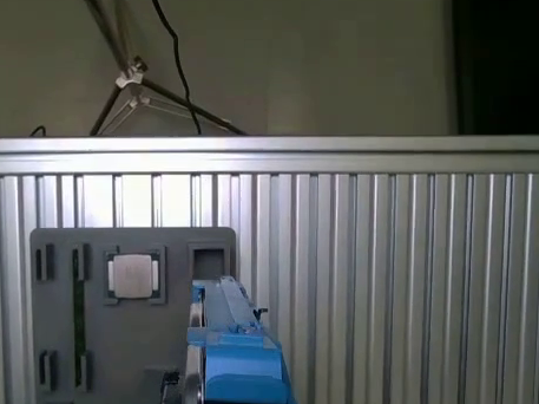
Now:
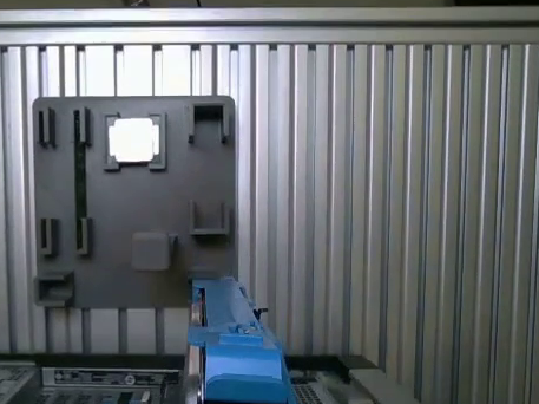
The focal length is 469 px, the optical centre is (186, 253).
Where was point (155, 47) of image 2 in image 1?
[153, 176]
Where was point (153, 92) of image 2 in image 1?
[153, 223]
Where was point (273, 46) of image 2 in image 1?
[274, 176]
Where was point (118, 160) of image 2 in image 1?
[117, 295]
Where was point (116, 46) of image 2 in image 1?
[114, 175]
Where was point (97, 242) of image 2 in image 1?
[97, 375]
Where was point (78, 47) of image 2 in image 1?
[76, 177]
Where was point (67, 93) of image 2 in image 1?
[65, 224]
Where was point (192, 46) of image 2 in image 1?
[192, 175]
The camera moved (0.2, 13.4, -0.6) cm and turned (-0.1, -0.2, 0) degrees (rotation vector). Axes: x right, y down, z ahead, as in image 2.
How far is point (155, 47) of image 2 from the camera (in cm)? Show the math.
Match in image 1: (153, 176)
Lens distortion: small
Without the rotation = (153, 176) rotated by (0.1, 0.2, 0) degrees = (155, 175)
Shift in y = 175 - 47 = 128 px
Pixels from centre = 175 - 253 = -78 px
Depth = (focal length * move down - pixels from centre * move ahead) / shift = (469 * 13.4 - (-78) * (-0.6)) / 128 = (6284.6 - 46.8) / 128 = 6237.8 / 128 = 48.7 cm
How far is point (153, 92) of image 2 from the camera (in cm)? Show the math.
Match in image 1: (153, 223)
Lens distortion: small
Without the rotation = (153, 223) rotated by (0.1, 0.2, 0) degrees = (155, 222)
Shift in y = 222 - 92 = 130 px
Pixels from centre = 222 - 253 = -31 px
Depth = (focal length * move down - pixels from centre * move ahead) / shift = (469 * 13.4 - (-31) * (-0.6)) / 130 = (6284.6 - 18.6) / 130 = 6266 / 130 = 48.2 cm
